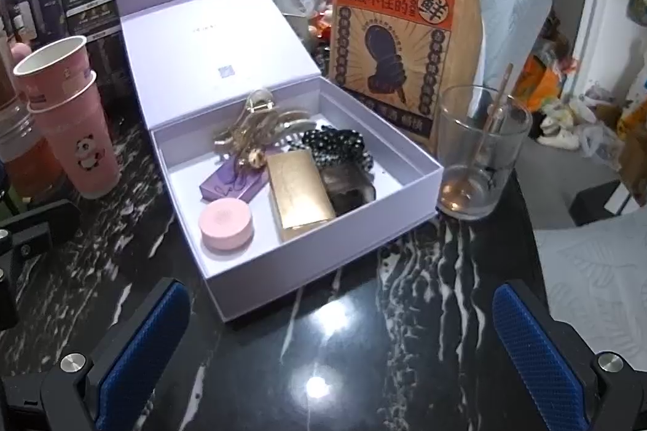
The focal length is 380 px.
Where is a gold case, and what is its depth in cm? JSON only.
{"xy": [297, 190], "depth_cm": 33.0}
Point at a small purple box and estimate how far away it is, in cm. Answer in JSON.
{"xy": [231, 184], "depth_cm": 37.1}
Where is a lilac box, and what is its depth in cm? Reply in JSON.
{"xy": [326, 262], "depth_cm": 30.4}
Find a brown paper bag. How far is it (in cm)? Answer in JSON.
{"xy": [398, 34], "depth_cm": 37.6}
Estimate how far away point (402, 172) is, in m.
0.384
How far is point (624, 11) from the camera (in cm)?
143.7
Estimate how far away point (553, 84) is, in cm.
177.3
